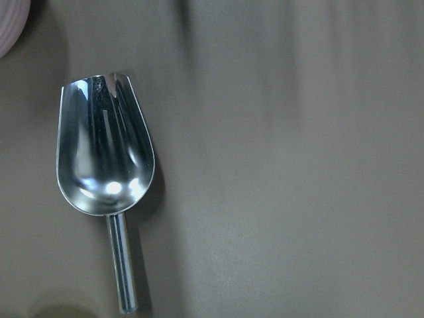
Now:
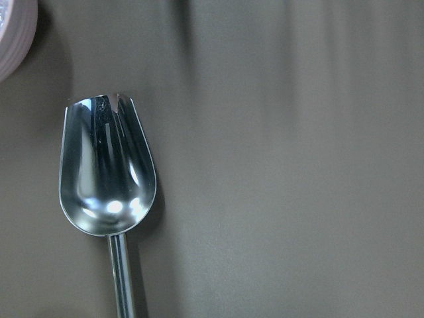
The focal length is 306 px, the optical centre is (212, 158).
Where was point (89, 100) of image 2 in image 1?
[85, 80]
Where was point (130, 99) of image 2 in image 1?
[127, 78]
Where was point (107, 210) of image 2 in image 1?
[106, 191]
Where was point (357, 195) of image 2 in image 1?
[360, 174]
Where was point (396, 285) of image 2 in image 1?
[400, 266]
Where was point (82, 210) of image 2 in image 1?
[80, 190]
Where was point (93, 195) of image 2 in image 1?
[91, 176]
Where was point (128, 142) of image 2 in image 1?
[126, 122]
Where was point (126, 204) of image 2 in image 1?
[125, 185]
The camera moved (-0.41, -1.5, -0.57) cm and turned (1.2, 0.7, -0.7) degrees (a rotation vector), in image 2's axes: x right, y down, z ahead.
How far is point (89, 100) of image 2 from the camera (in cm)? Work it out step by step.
Match in image 1: (85, 80)
Lens distortion: small
With the camera's turn undone = (85, 80) rotated by (-1.2, -0.7, 0.7) degrees = (82, 85)
Shift in y = 85 − 100 = -15 px
Pixels from centre = 85 − 158 = -73 px
Depth = (focal length × move down − pixels from centre × move ahead) / shift = (306 × (-1.5) − (-73) × (-0.57)) / (-15) = (-459 − 41.61) / (-15) = -500.61 / (-15) = 33.4 cm
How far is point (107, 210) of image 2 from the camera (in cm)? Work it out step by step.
Match in image 1: (106, 191)
Lens distortion: small
With the camera's turn undone = (106, 191) rotated by (-1.2, -0.7, 0.7) degrees = (101, 196)
Shift in y = 196 − 210 = -14 px
Pixels from centre = 196 − 158 = 38 px
Depth = (focal length × move down − pixels from centre × move ahead) / shift = (306 × (-1.5) − 38 × (-0.57)) / (-14) = (-459 − (-21.66)) / (-14) = -437.34 / (-14) = 31.2 cm
